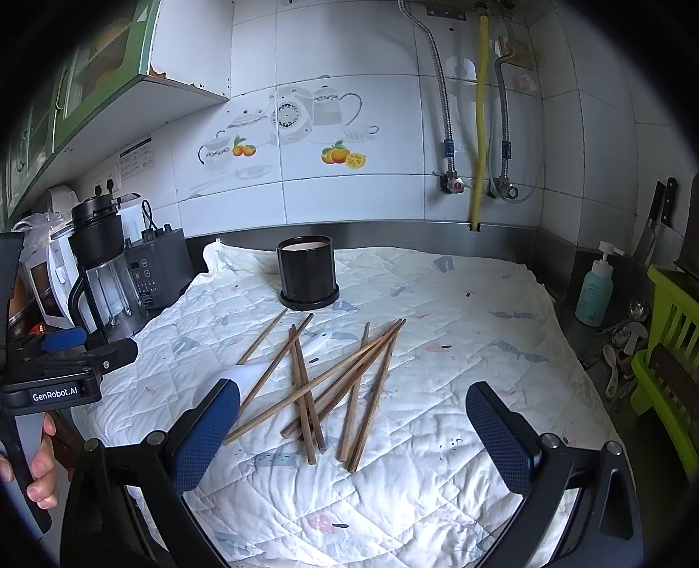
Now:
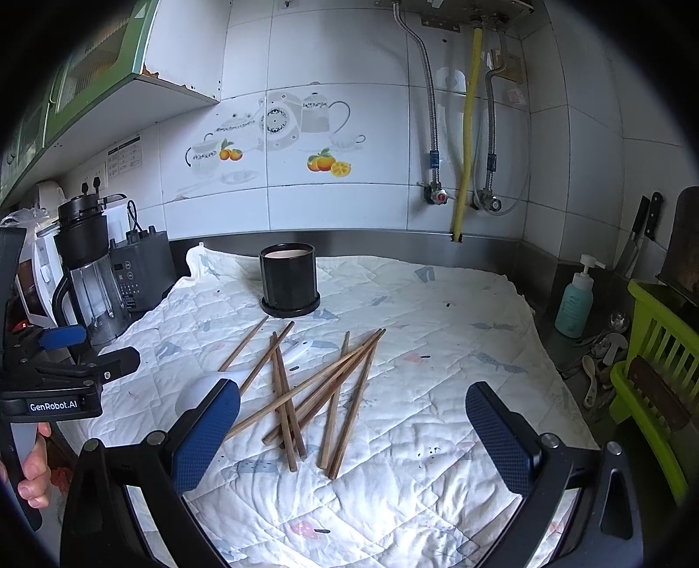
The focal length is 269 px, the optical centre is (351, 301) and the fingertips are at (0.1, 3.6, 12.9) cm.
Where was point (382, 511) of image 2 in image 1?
[402, 505]
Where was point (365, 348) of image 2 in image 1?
[386, 339]
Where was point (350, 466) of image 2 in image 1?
[370, 458]
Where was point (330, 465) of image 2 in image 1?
[349, 458]
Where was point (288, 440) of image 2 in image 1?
[307, 432]
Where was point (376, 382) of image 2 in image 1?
[397, 373]
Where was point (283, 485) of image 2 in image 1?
[301, 478]
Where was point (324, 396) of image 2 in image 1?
[344, 387]
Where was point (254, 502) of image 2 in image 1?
[271, 496]
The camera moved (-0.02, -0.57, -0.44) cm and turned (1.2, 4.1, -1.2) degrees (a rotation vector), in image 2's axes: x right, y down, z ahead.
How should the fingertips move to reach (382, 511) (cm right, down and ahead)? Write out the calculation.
Same point in image 1: (402, 505)
Lens distortion: too large to triangulate
Estimated depth ≈ 17.6 cm
Right of the camera ≈ 2.7 cm
Down from the camera ≈ 17.9 cm
From the fingertips = (right, down, depth) - fingertips = (2.7, 17.9, 17.6) - (0.1, 3.6, 12.9) = (2.6, 14.3, 4.7) cm
If I closed now, would that point be between the fingertips? no
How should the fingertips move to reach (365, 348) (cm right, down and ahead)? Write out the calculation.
Same point in image 1: (386, 339)
Lens distortion: small
Corrected for the turn = (386, 339) rotated by (-1.2, -4.1, 1.2) degrees = (366, 345)
Parallax in y = 345 - 348 = -3 px, too small to triangulate
Estimated depth ≈ 36.3 cm
Right of the camera = (x - centre x) * depth / focal length = (365 - 351) * 36.3 / 269 = 1.9 cm
Down from the camera = (y - centre y) * depth / focal length = (348 - 301) * 36.3 / 269 = 6.3 cm
From the fingertips = (right, down, depth) - fingertips = (1.9, 6.3, 36.3) - (0.1, 3.6, 12.9) = (1.8, 2.7, 23.4) cm
If I closed now, would that point be between the fingertips? no
